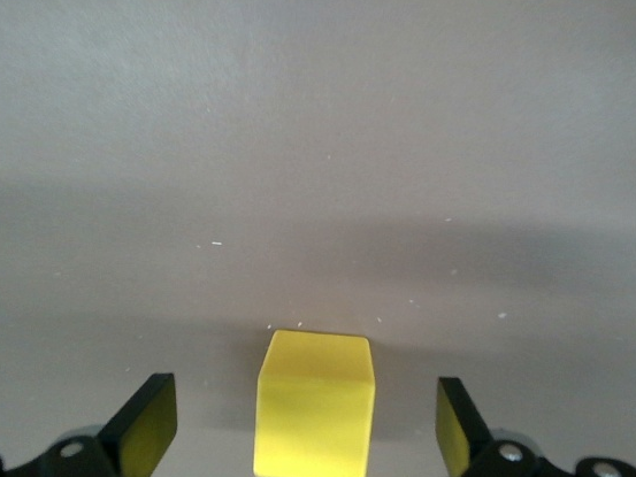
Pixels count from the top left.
- end effector to the cube seen at [315, 422] axial: 20 mm
- Fingers up or down in cam image for the cube seen at [315, 422]: Down
